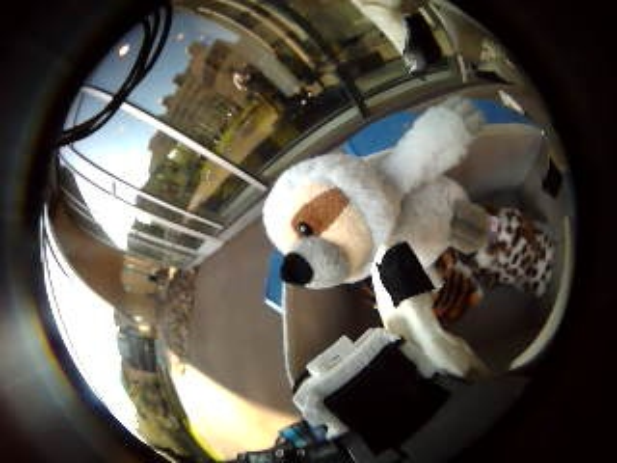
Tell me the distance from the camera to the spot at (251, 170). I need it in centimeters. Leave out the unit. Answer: 155
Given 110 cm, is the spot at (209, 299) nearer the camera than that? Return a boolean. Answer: false
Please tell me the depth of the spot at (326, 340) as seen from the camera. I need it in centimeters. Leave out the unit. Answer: 14
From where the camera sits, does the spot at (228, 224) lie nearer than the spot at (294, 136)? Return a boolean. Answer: false
